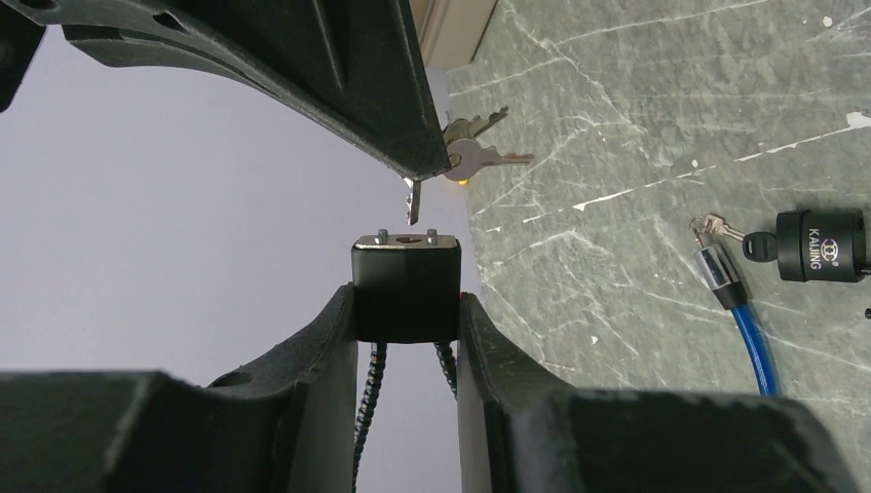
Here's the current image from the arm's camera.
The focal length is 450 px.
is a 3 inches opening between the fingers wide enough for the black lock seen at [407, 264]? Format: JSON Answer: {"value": true}
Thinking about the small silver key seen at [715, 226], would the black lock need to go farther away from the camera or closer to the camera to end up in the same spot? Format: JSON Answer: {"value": "farther"}
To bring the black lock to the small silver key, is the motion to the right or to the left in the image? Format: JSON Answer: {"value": "right"}
